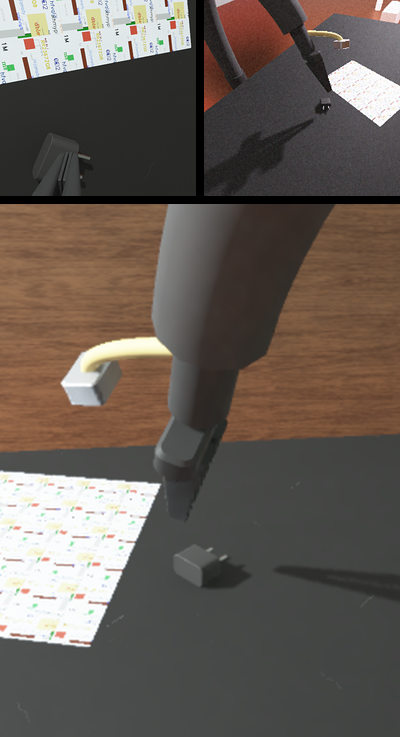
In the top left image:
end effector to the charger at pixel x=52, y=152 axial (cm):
3.3
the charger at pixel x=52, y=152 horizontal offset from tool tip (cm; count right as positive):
-2.1
